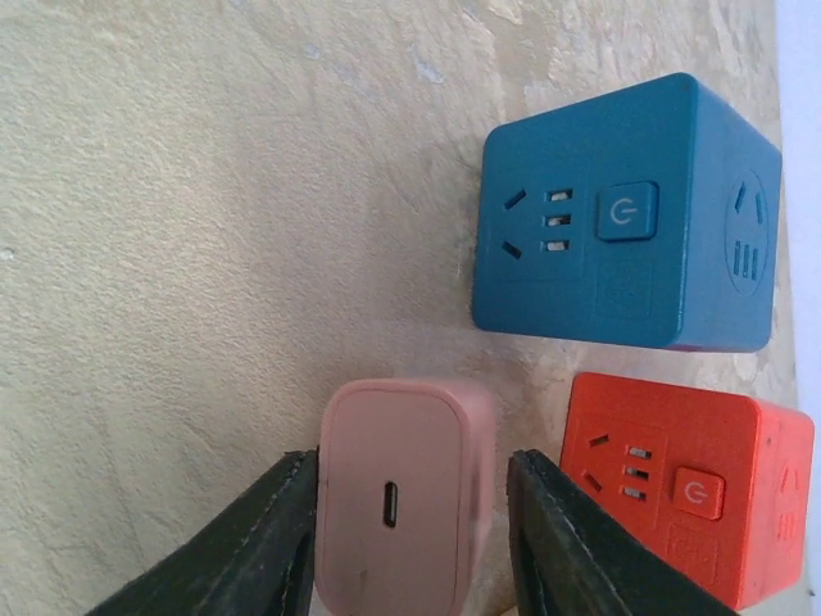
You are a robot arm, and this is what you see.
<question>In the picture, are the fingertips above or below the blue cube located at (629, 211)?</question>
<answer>The fingertips appear below the blue cube located at (629, 211) in the picture.</answer>
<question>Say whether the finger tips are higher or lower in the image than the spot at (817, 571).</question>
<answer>The finger tips are higher in the image.</answer>
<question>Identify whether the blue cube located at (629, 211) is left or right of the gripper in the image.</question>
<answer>Right for the blue cube located at (629, 211).</answer>
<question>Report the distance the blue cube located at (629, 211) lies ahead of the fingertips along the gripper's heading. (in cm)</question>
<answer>Looks like 4 centimeters.</answer>
